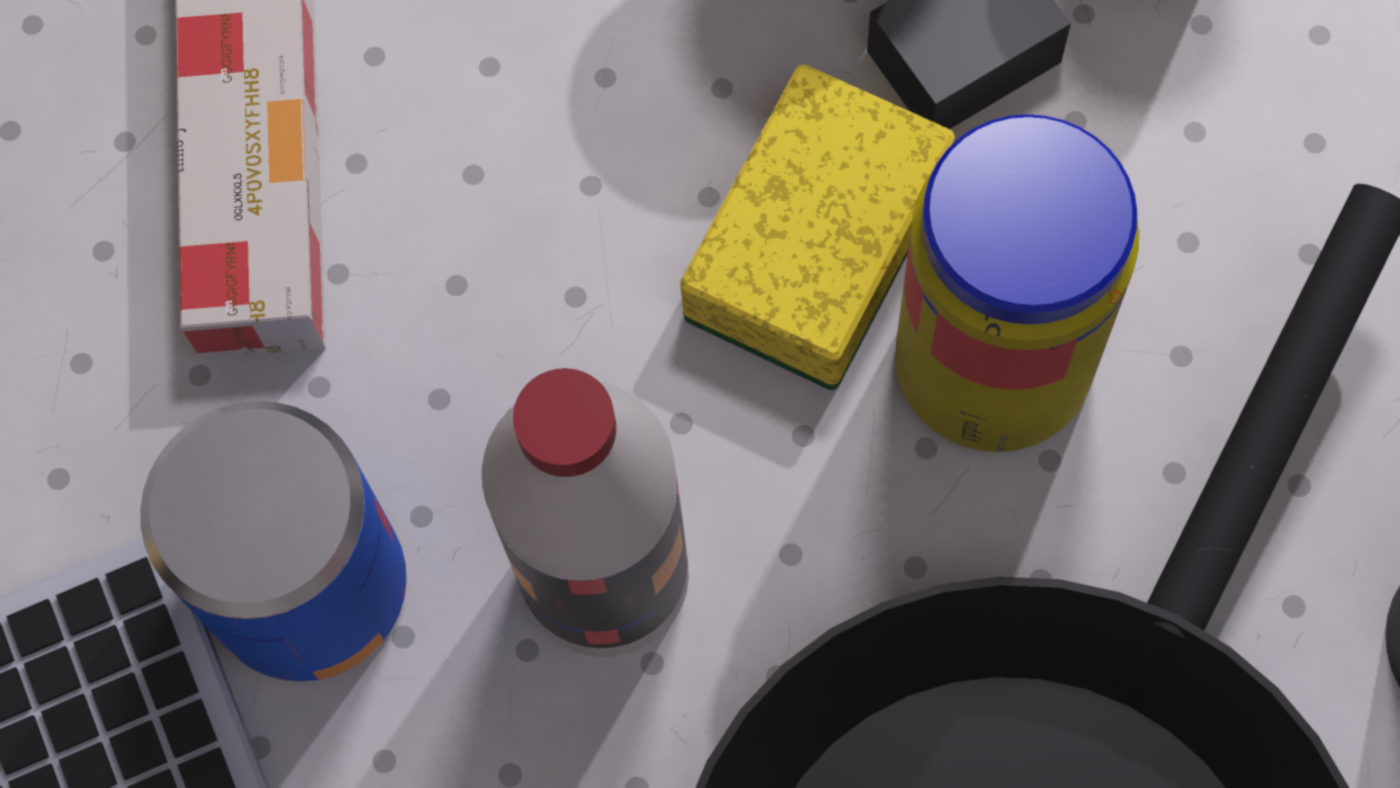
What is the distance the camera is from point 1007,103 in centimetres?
100.3

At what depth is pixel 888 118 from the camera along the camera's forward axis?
96.1cm

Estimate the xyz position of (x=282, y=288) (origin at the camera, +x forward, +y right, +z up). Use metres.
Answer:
(0.949, -0.153, 0.039)

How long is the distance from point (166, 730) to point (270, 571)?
11.2 centimetres

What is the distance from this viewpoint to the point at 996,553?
0.948 metres

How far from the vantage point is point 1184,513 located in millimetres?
951

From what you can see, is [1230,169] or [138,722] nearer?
[138,722]

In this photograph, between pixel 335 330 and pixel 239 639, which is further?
pixel 335 330

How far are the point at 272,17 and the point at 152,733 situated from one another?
0.895 ft

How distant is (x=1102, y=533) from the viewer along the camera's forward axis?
949mm

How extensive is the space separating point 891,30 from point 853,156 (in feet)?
0.181

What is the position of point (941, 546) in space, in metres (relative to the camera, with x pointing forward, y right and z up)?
(0.950, 0.088, -0.056)

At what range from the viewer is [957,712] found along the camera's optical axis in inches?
36.48

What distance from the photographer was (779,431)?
3.166 feet

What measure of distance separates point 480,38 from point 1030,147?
0.274 meters

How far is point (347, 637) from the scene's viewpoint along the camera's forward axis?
2.960 ft

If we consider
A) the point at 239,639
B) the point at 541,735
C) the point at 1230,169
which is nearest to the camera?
the point at 239,639
